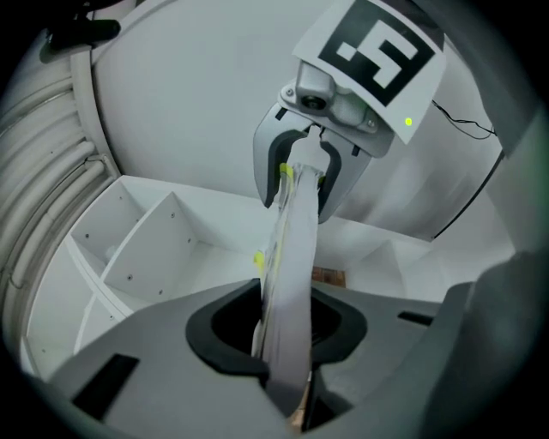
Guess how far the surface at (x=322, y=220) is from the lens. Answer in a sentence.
From the look of it, the surface at (x=322, y=220) is 14.2cm from the camera.

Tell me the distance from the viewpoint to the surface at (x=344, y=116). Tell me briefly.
The surface at (x=344, y=116) lies at roughly 7.5cm from the camera.

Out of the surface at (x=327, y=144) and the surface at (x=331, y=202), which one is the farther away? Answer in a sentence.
Of the surface at (x=327, y=144) and the surface at (x=331, y=202), the camera is farther from the surface at (x=331, y=202).

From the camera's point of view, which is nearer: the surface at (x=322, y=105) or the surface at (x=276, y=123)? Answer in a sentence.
For the surface at (x=322, y=105) versus the surface at (x=276, y=123), closer to the camera is the surface at (x=322, y=105).

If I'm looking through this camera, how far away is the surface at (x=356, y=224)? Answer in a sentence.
From the viewpoint of this photo, the surface at (x=356, y=224) is 28.6cm away.

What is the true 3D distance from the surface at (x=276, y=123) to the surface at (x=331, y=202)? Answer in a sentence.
Measured in 3D, the distance from the surface at (x=276, y=123) to the surface at (x=331, y=202) is 9.3cm.

